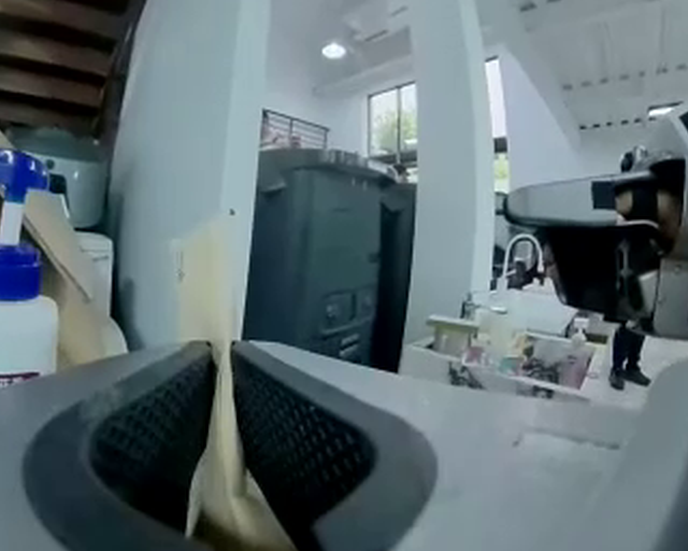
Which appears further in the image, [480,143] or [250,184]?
[480,143]

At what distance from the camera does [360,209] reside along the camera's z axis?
1.152 m

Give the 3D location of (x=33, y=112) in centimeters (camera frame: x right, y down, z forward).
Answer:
(-201.5, -98.4, 129.5)

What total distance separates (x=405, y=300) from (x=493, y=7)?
223.4cm

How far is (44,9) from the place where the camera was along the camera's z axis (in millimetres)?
800

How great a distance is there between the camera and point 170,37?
1020 millimetres

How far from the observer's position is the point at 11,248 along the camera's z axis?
0.099 meters

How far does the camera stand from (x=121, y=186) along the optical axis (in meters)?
1.575

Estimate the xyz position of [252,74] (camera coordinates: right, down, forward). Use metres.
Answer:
(-0.204, -0.499, 0.686)

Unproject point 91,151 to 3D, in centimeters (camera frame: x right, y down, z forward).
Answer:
(-108.7, -49.9, 105.4)

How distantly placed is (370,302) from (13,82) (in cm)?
238.1

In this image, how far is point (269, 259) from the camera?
0.991 metres

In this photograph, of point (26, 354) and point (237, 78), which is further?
point (237, 78)

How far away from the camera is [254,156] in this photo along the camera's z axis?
0.735 metres

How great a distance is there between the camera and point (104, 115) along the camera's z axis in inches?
62.78

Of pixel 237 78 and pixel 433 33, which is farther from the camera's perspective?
pixel 433 33

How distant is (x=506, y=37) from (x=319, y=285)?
274.7cm

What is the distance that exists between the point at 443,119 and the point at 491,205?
1.242 feet

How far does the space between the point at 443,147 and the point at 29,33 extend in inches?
90.66

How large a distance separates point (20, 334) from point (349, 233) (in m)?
1.043

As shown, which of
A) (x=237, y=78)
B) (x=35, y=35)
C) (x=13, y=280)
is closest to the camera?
(x=13, y=280)

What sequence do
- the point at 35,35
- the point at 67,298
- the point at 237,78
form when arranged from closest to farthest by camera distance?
the point at 67,298
the point at 237,78
the point at 35,35

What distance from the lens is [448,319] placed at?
0.958 metres
